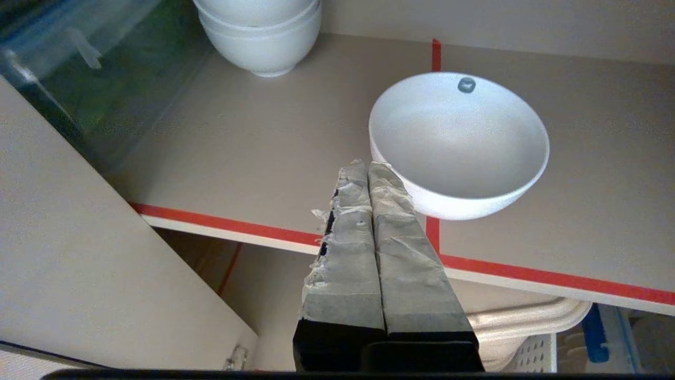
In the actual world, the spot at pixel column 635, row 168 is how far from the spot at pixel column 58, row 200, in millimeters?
422

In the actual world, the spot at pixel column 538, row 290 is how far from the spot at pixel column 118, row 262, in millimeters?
305

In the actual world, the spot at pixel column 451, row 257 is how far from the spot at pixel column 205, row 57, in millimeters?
323

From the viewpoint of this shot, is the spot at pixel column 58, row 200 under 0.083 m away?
no

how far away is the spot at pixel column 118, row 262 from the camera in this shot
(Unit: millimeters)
250

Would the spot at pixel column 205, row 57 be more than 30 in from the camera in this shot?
no

